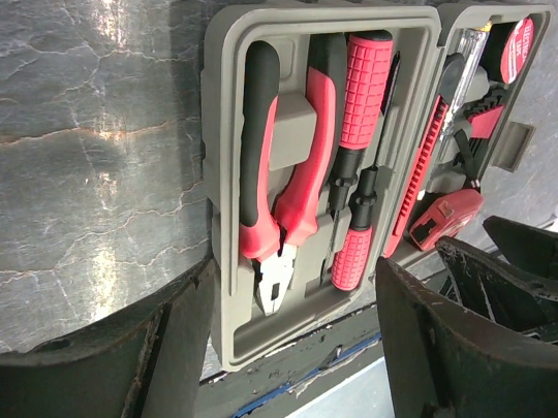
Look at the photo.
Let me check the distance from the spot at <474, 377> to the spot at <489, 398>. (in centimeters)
0.5 centimeters
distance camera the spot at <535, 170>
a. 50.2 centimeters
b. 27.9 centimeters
a.
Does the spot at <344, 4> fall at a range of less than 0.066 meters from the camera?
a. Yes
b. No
b.
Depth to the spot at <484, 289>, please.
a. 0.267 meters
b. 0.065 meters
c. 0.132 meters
a.
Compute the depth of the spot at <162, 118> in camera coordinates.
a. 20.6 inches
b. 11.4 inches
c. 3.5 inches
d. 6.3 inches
d.
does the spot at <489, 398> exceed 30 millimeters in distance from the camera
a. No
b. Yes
b.
